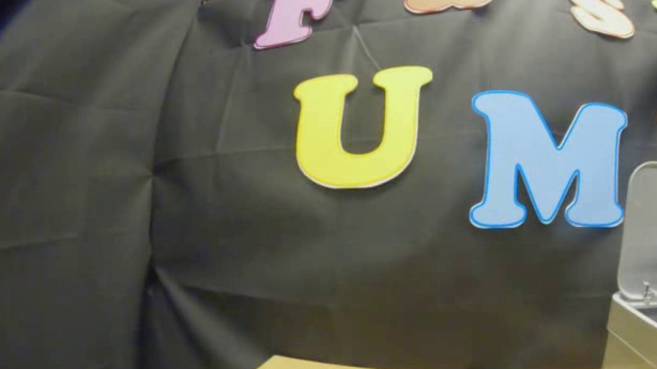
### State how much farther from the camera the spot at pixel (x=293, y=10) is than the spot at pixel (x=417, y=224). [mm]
252 millimetres

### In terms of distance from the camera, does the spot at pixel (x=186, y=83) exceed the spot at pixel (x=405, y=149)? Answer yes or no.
yes

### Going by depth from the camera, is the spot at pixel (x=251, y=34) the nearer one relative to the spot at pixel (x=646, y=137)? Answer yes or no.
no

